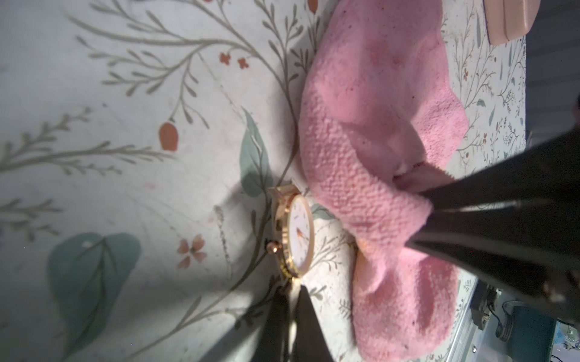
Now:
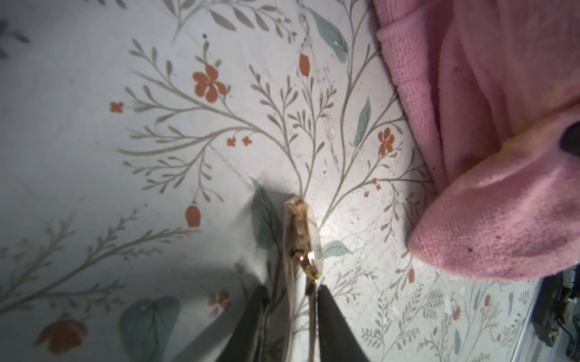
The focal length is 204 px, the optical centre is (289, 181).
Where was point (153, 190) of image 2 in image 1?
[117, 89]
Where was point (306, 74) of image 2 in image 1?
[313, 11]
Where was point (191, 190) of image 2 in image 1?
[169, 103]
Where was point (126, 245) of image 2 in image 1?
[69, 153]
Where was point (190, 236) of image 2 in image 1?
[162, 161]
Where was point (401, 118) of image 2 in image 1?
hidden
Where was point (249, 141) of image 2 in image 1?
[246, 65]
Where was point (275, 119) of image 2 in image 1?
[276, 49]
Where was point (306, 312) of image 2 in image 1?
hidden
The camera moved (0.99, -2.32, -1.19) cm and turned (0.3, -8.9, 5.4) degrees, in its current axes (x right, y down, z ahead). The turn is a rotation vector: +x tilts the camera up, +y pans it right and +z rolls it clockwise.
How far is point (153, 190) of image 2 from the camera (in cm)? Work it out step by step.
Match in image 1: (117, 89)
Lens distortion: small
Without the rotation = (117, 89) rotated by (-0.3, 8.9, -5.4) degrees = (159, 114)
Disparity in y = 114 - 190 = -76 px
Pixels from centre = 114 - 181 = -67 px
Depth = (focal length * move down - pixels from centre * move ahead) / disparity = (204 * (-2.32) - (-67) * (-1.19)) / (-76) = (-473.28 - 79.73) / (-76) = -553.01 / (-76) = 7.3 cm
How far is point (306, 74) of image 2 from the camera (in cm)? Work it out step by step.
Match in image 1: (313, 11)
Lens distortion: small, but non-square pixels can throw off triangulation
Estimated depth ≈ 10.3 cm
